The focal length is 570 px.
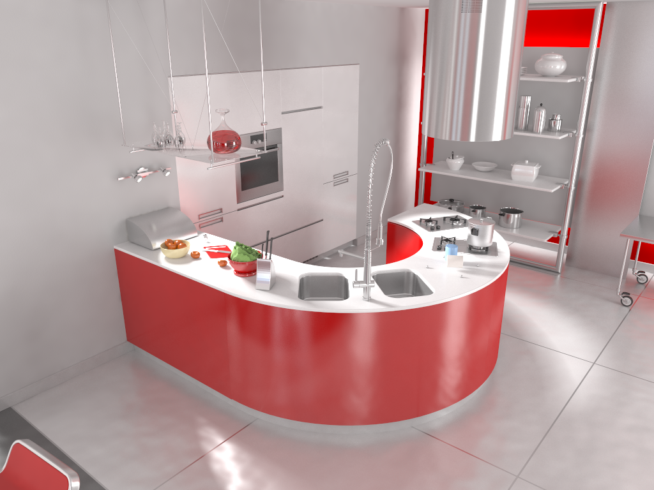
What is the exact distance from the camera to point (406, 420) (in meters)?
3.55

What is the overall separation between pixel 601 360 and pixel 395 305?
208 cm

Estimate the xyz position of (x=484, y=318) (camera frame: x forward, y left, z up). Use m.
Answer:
(3.60, -1.00, -0.47)

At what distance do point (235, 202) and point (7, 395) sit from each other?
2.26 meters

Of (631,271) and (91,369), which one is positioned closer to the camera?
(91,369)

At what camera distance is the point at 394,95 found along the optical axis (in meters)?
6.55

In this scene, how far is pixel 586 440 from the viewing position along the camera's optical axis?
3.46 meters

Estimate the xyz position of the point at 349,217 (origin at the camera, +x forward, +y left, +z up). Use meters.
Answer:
(6.39, -0.25, 0.31)

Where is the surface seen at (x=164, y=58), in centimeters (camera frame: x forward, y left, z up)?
(411, 118, 136)

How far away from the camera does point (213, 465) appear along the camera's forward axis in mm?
3258

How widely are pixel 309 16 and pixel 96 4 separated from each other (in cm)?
210

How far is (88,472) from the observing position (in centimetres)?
321

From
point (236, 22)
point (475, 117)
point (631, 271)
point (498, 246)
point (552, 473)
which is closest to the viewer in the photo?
point (552, 473)

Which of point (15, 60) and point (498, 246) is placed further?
point (498, 246)

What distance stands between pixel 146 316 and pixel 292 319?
1.41 meters

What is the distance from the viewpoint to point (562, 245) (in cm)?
575

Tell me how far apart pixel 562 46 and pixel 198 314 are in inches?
183

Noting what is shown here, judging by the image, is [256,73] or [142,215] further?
[256,73]

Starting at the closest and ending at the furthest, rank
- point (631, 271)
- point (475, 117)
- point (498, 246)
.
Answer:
point (475, 117) → point (498, 246) → point (631, 271)

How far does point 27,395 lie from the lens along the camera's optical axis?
151 inches

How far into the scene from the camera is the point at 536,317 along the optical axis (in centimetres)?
495

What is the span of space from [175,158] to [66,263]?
3.70 feet

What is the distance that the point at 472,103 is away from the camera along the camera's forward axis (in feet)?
12.2
